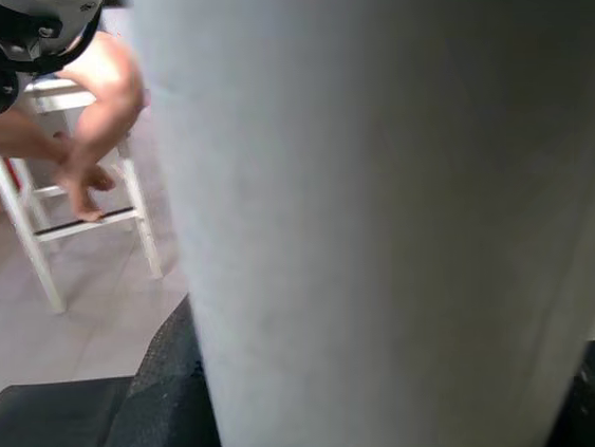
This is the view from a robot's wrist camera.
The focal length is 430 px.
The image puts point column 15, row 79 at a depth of twenty-three centimetres.
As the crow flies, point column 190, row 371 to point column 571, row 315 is five centimetres.
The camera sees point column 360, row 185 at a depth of four centimetres.
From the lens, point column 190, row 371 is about six centimetres away.
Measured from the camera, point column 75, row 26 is twenty-three centimetres away.
